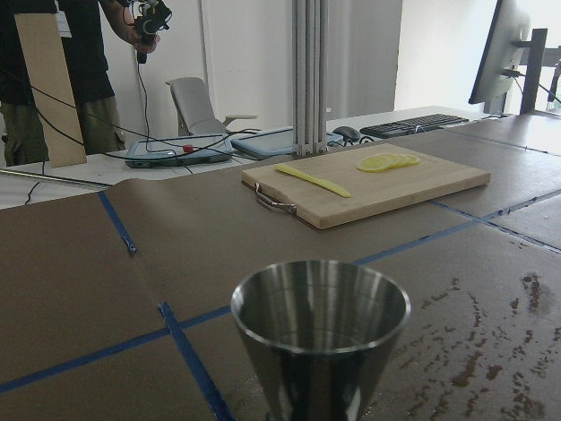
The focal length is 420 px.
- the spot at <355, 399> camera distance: 18.5 cm
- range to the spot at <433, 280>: 41.0 cm
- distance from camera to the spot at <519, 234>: 49.9 cm
